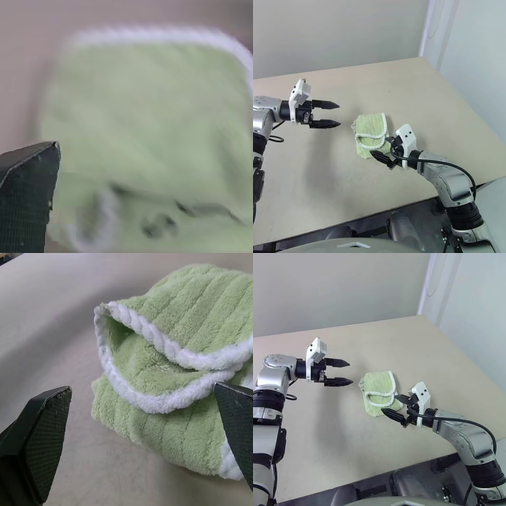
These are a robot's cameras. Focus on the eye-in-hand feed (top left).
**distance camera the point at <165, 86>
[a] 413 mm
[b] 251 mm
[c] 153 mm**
b

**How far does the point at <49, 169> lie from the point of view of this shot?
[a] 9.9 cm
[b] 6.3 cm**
a

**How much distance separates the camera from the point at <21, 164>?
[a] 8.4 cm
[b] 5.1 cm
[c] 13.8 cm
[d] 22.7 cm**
a

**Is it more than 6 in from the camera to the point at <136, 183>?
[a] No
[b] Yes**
b

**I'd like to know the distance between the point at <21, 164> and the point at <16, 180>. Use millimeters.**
5 mm

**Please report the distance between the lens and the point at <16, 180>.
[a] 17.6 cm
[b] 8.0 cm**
b

